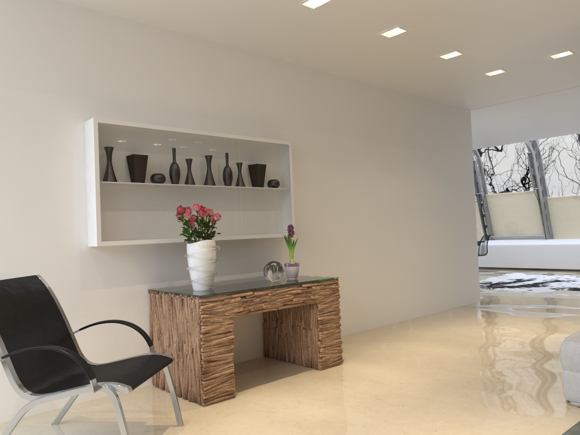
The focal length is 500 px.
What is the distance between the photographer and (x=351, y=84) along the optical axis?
5798 mm

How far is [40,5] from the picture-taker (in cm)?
355

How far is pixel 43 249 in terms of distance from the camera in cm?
348

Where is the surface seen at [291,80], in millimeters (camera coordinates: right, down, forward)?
(20, -1406, 5164)

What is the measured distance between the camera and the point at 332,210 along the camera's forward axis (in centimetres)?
548

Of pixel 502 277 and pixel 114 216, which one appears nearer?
pixel 114 216

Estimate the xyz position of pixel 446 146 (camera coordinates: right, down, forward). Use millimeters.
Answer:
(2229, -1012, 7148)

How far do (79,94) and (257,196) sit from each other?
1692mm

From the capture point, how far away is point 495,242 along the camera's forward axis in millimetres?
12851

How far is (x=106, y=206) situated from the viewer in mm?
3621

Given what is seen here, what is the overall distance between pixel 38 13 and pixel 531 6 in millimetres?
3764

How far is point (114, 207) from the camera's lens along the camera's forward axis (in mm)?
3662

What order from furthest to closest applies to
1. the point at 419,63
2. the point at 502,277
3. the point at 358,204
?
1. the point at 502,277
2. the point at 358,204
3. the point at 419,63

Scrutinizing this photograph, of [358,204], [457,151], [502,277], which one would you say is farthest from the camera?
[502,277]

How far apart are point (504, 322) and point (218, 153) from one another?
3.92 m

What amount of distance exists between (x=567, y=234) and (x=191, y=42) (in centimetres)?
1074

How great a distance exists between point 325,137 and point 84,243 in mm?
2815

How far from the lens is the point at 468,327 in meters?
5.67

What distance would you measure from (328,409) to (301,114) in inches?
120

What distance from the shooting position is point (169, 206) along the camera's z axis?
396 cm

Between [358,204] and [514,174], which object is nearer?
[358,204]

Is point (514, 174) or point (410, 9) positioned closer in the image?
point (410, 9)

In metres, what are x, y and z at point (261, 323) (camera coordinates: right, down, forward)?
(-0.26, 1.00, 4.74)
